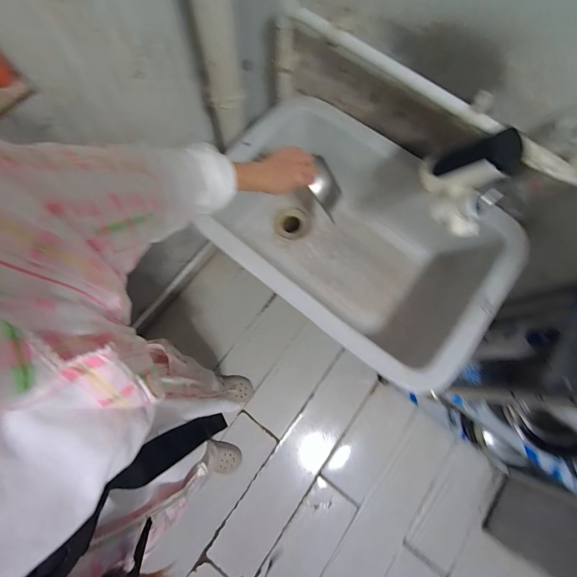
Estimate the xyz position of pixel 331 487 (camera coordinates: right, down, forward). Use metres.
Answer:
(0.176, 0.816, 1.222)

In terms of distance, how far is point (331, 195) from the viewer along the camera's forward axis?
0.633 m

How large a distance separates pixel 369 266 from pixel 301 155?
35.6 cm

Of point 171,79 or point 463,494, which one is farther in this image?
point 463,494

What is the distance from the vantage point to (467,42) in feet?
1.388

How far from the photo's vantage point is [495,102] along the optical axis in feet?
1.501

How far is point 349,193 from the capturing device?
0.725 m

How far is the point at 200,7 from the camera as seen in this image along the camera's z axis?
50.9cm

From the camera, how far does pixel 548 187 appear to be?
1.642ft

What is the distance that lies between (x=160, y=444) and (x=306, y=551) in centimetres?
119.9

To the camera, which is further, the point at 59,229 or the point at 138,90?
the point at 138,90

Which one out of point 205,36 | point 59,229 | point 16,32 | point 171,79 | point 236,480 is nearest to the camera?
point 59,229

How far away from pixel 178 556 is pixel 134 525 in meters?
1.079

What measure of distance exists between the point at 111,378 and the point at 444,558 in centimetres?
152.0

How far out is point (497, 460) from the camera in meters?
1.155

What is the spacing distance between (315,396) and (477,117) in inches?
44.14

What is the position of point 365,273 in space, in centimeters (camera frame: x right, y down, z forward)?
(19.4, -3.8, 75.5)

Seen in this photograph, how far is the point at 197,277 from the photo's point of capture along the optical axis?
1364 mm

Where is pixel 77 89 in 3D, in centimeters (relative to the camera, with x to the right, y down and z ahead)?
(-34.1, -32.0, 47.6)

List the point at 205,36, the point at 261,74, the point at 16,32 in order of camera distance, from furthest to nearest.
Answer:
the point at 261,74 > the point at 205,36 > the point at 16,32

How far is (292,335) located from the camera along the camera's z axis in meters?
1.348

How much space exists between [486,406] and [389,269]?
50.5 centimetres

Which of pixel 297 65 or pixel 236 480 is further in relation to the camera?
pixel 236 480
